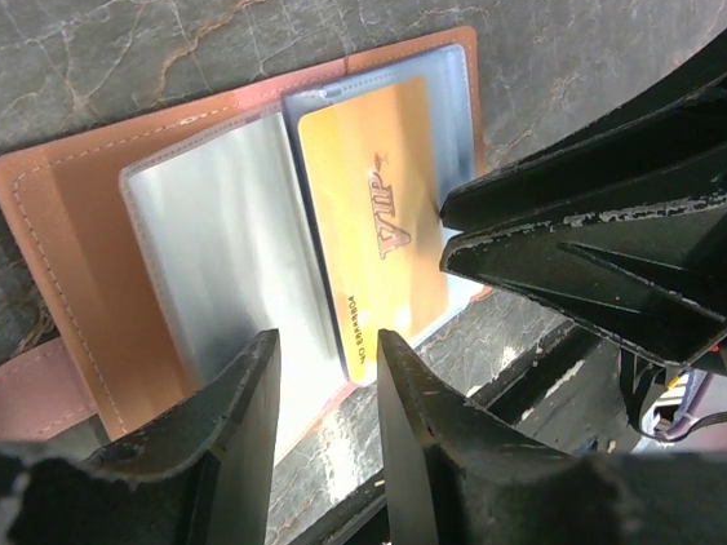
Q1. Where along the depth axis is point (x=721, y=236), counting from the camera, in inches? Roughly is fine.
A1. Depth: 6 inches.

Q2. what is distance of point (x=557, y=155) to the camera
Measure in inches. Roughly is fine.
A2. 7 inches or so.

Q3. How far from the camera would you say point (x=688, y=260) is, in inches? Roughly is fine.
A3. I'd say 6 inches.

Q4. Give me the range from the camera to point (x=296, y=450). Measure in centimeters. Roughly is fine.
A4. Roughly 18 centimeters.

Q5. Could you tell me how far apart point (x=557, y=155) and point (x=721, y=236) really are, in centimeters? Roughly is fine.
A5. ~5 centimeters

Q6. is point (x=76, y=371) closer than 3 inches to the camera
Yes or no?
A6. No

